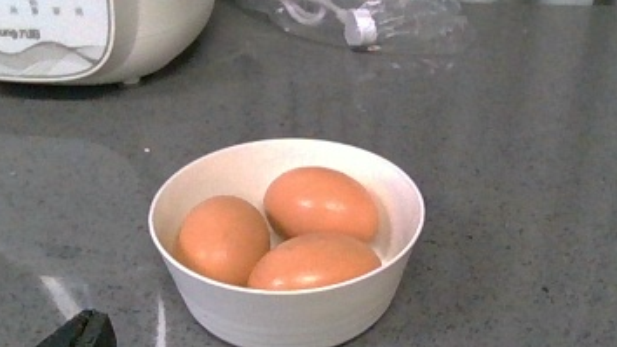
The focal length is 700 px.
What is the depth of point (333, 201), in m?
0.325
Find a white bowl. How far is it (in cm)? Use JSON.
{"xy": [323, 318], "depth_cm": 27.0}
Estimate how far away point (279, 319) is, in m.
0.266
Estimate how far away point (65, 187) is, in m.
0.408
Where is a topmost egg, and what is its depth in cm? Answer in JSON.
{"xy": [312, 199], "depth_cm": 32.7}
